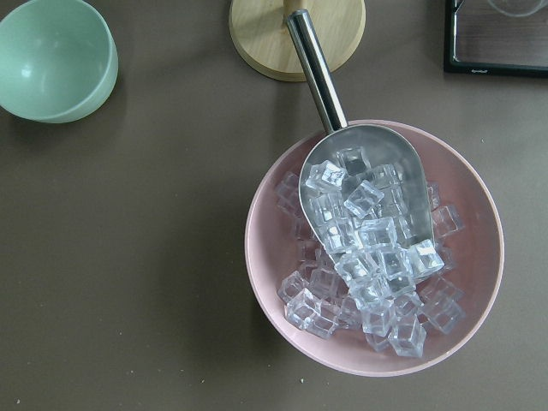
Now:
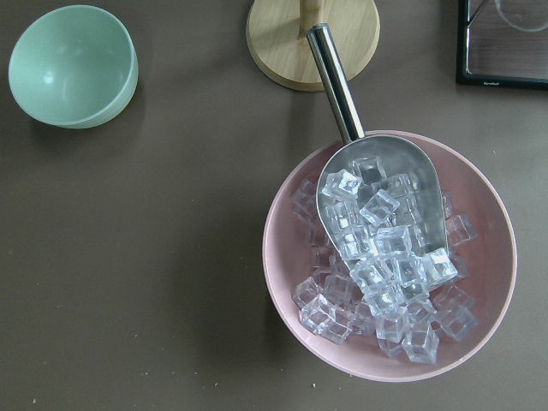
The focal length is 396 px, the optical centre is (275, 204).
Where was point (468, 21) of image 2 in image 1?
[455, 7]
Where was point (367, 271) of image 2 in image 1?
[352, 264]
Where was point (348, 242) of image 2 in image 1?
[332, 235]
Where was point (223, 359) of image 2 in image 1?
[210, 355]
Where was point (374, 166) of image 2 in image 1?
[358, 157]
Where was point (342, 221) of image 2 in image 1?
[326, 213]
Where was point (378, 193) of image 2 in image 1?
[362, 185]
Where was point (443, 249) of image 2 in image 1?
[429, 241]
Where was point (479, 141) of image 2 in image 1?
[467, 130]
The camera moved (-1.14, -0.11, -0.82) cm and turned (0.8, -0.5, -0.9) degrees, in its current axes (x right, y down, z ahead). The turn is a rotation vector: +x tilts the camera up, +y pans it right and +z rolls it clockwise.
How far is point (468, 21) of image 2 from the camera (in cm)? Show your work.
Match in image 1: (455, 7)
Lens distortion: small
Without the rotation = (455, 7) rotated by (-0.8, 0.5, 0.9) degrees = (461, 16)
Shift in x = 461 - 468 = -7 px, too small to triangulate
Depth by eye: about 43.2 cm
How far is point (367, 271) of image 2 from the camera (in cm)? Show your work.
Match in image 1: (352, 264)
Lens distortion: small
Without the rotation = (352, 264) rotated by (-0.8, 0.5, 0.9) degrees = (355, 271)
Shift in x = 355 - 367 = -12 px
Pixels from centre = 355 - 275 = 80 px
Depth = (focal length * move right - pixels from centre * move ahead) / shift = (396 * (-1.14) - 80 * (-0.82)) / (-12) = (-451.44 - (-65.6)) / (-12) = -385.84 / (-12) = 32.2 cm
